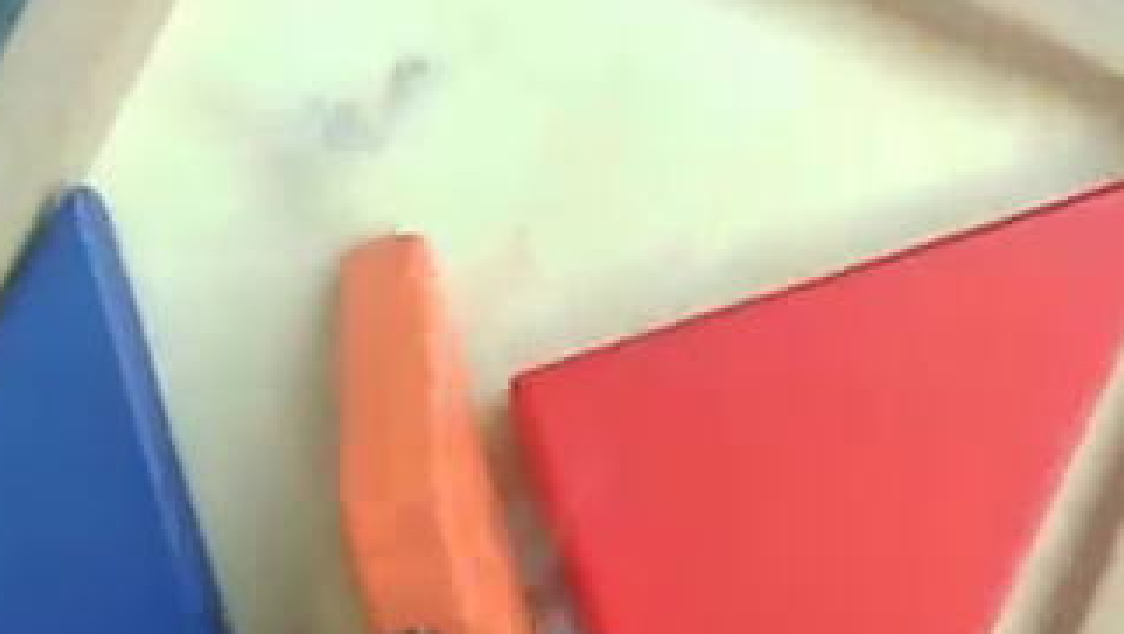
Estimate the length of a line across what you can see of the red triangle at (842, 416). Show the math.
Actual size ≈ 3.9 cm
Edges: (656, 329), (1049, 513)
Apparent size = √((1049 - 656)² + (513 - 329)²) = 434 px
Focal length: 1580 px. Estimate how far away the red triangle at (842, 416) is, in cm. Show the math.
Distance from the camera = focal length · actual size / apparent size = 1580 · 3.9 / 434 = 14.2 cm
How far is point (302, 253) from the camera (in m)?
0.150
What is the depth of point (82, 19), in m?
0.146
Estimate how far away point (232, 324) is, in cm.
14.9
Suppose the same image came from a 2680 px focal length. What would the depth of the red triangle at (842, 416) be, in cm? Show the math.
Distance from the camera = focal length · actual size / apparent size = 2680 · 3.9 / 434 = 24.1 cm
